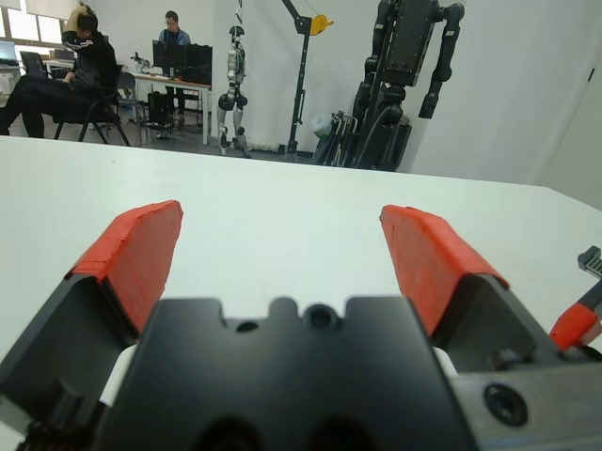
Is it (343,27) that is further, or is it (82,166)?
(343,27)

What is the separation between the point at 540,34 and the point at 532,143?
106.0 centimetres

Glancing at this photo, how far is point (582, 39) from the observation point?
254.9 centimetres

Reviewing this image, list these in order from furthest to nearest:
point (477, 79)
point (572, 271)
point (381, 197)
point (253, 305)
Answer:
point (477, 79)
point (381, 197)
point (572, 271)
point (253, 305)

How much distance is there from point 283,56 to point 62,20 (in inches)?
122.69

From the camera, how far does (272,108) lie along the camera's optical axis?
374.0 centimetres

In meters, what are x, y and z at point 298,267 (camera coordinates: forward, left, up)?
(0.290, -0.016, -0.032)

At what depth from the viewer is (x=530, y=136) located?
3.014m

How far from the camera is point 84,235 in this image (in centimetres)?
28.5

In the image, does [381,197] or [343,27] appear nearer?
[381,197]

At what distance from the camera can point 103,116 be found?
2.591 metres

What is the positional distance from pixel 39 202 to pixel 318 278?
1.093 ft

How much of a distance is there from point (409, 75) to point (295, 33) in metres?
1.900

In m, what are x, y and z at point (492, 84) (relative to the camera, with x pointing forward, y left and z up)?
(2.807, -2.101, 1.525)

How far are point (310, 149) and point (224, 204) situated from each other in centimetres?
390.7

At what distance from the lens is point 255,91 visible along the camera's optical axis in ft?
11.960

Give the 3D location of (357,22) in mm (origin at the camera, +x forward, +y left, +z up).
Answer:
(3357, -891, 2549)

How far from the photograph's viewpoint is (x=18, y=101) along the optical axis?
2.109 meters

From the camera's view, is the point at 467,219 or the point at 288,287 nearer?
the point at 288,287

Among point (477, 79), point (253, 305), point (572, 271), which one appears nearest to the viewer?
point (253, 305)

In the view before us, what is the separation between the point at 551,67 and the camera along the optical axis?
8.829ft

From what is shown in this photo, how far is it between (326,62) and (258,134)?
1241 millimetres

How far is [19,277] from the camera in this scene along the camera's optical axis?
8.76 inches
